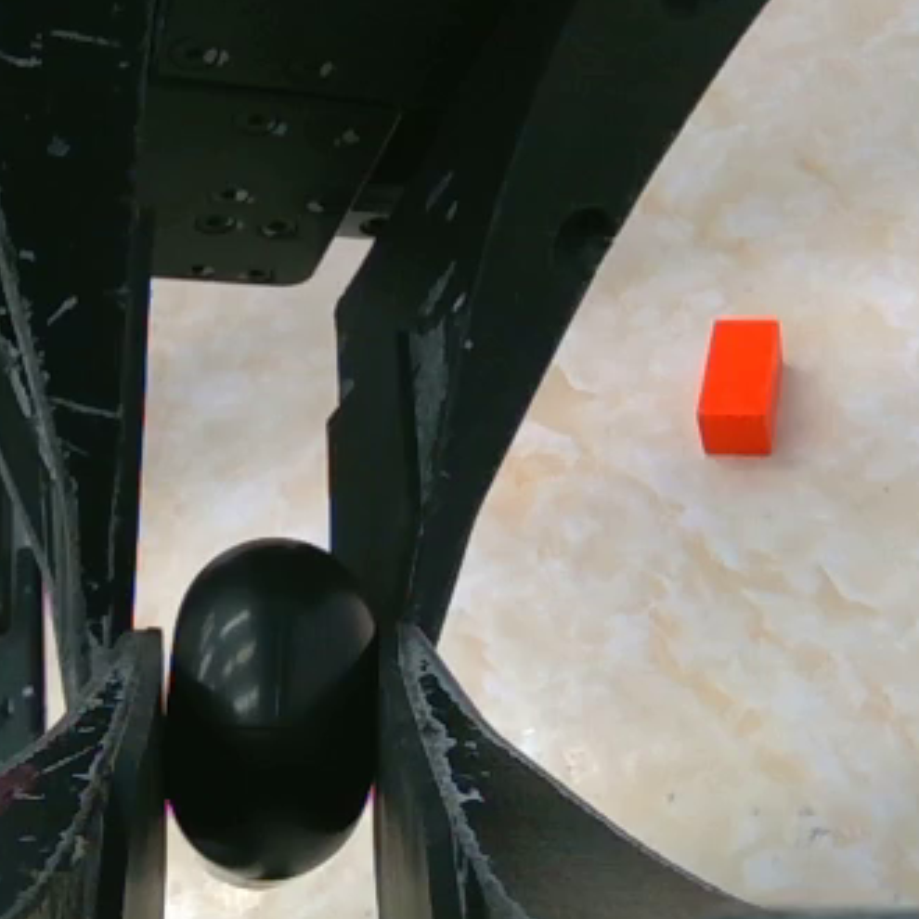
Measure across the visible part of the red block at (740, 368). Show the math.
True size ≈ 5.4 cm
Edge pixels: (733, 454), (744, 320)
Size in the image = √((744 − 733)² + (454 − 320)²) = 134 px
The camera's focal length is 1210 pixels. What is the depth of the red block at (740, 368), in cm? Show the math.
Depth = focal length × true size ÷ size in the image = 1210 × 5.4 ÷ 134 = 48.8 cm
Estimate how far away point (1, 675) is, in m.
0.53
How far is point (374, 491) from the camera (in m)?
0.17
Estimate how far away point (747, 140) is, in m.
0.58
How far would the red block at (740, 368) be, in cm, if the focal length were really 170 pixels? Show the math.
Depth = focal length × true size ÷ size in the image = 170 × 5.4 ÷ 134 = 6.9 cm
